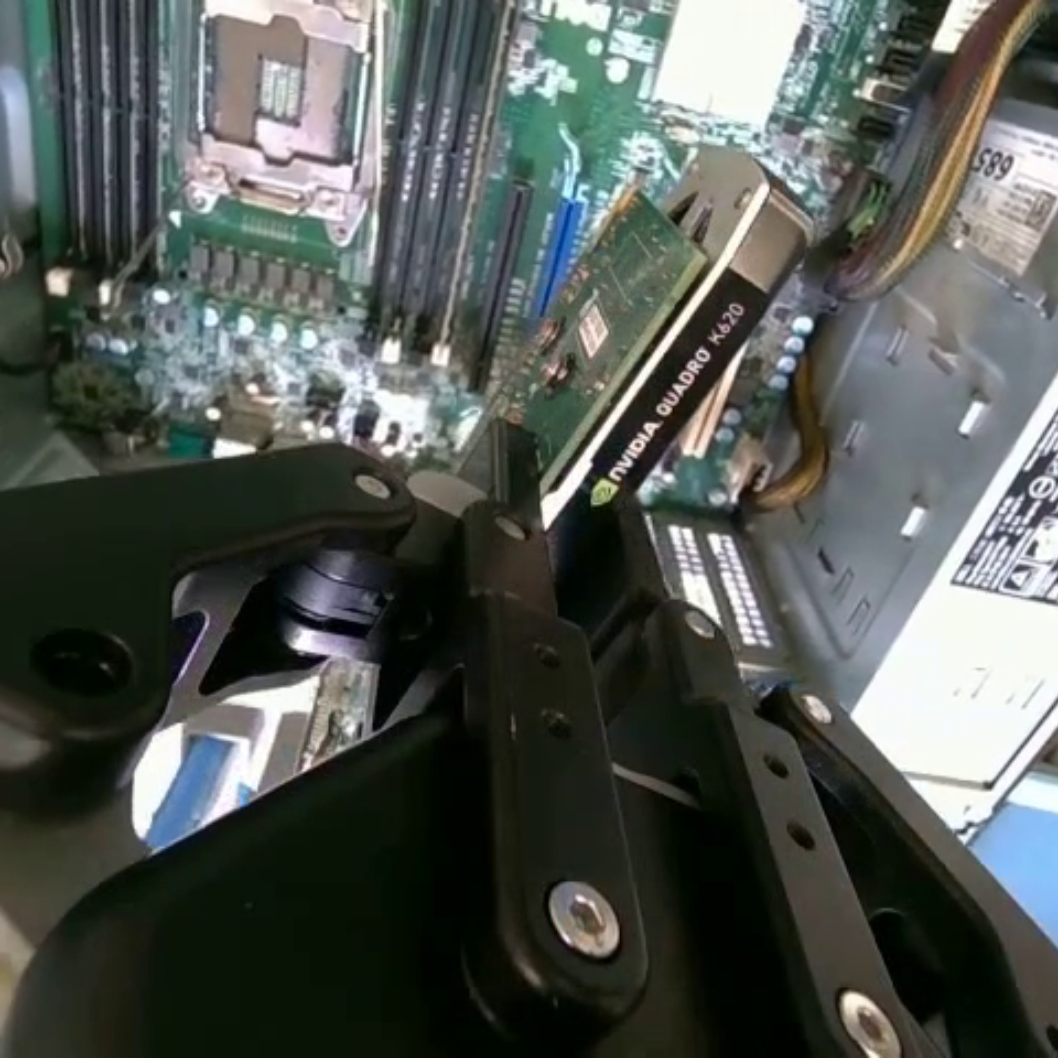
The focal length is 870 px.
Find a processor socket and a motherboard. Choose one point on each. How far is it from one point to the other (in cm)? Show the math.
Processor socket: pixel (289, 115), depth ≈ 32.7 cm
Motherboard: pixel (318, 210), depth ≈ 34.3 cm
Difference across the image ≈ 3.1 cm
Depth difference = 34.3 − 32.7 = 1.6 cm
Straight-line distance = √(difference across the image² + depth difference²) = √(3.1² + 1.6²) = 3.5 cm
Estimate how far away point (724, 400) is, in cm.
37.5
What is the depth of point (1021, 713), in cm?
30.1
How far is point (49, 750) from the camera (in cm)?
6.1
